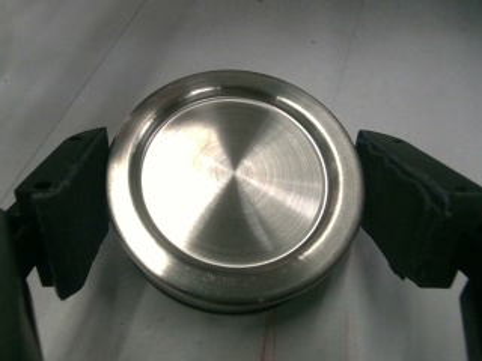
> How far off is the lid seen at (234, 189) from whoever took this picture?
8.3 cm
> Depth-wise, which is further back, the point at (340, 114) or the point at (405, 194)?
The point at (340, 114)
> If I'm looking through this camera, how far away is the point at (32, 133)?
11.1 cm
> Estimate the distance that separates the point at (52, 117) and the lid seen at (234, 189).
7.8 cm
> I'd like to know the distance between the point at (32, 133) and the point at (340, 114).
11.3 cm
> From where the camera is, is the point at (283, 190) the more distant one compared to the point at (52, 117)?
No
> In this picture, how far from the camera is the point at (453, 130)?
13.0 cm
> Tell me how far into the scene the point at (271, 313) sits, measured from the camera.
9.5 cm
